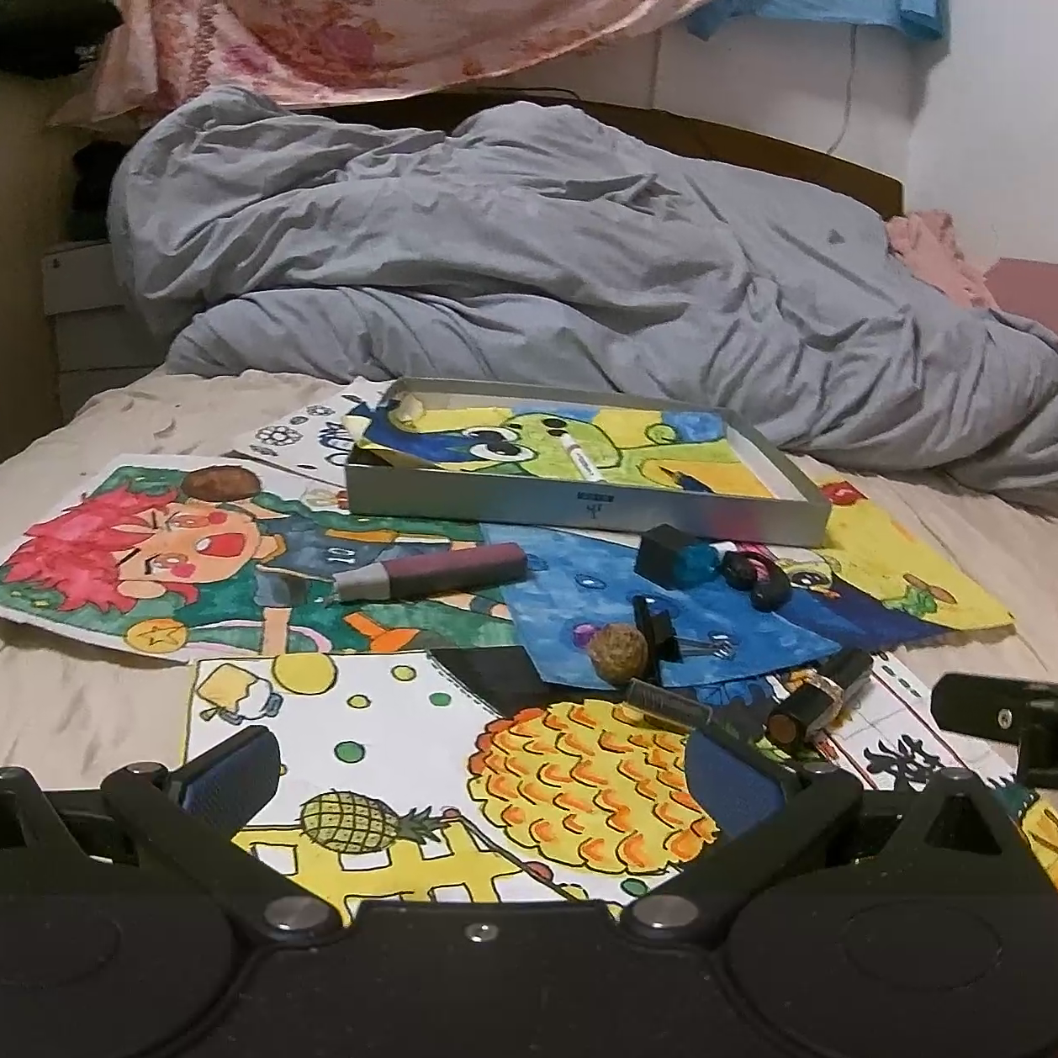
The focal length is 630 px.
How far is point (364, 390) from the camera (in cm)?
69.6
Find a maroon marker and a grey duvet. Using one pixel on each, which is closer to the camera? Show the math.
Maroon marker: pixel (496, 563), depth ≈ 36.5 cm
Grey duvet: pixel (533, 245), depth ≈ 65.4 cm
Compare the depths: 36.5 < 65.4
Answer: maroon marker
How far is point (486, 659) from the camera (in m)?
0.301
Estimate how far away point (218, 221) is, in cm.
63.7
